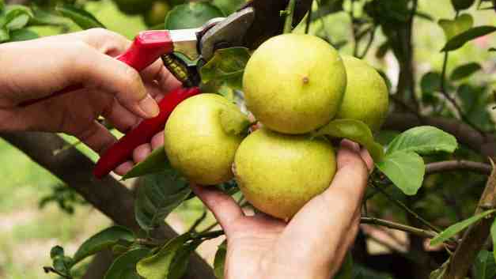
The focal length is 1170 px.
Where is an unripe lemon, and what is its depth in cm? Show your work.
Position in the image: (283, 171)
Endpoints: (235, 174), (335, 166)
Apparent size = sqrt((335 - 235)^2 + (174 - 166)^2) = 100 px
Physical size: about 6.7 cm
Depth = focal length * physical size / apparent size = 1170 * 6.7 / 100 = 78.4 cm
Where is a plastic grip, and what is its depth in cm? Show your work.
Position in the image: (141, 133)
Endpoints: (94, 175), (197, 87)
Apparent size = sqrt((197 - 94)^2 + (175 - 87)^2) = 135 px
Physical size: about 10.9 cm
Depth = focal length * physical size / apparent size = 1170 * 10.9 / 135 = 94.5 cm
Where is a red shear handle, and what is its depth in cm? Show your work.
Position in the image: (131, 56)
Endpoints: (19, 105), (169, 37)
Apparent size = sqrt((169 - 19)^2 + (105 - 37)^2) = 165 px
Physical size: about 12.7 cm
Depth = focal length * physical size / apparent size = 1170 * 12.7 / 165 = 90.1 cm
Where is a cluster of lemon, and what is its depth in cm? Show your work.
Position in the image: (282, 126)
Endpoints: (184, 174), (374, 69)
Apparent size = sqrt((374 - 184)^2 + (174 - 69)^2) = 217 px
Physical size: about 14.4 cm
Depth = focal length * physical size / apparent size = 1170 * 14.4 / 217 = 77.6 cm
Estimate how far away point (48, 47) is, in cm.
88.7
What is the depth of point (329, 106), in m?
0.765
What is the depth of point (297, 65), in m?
0.753
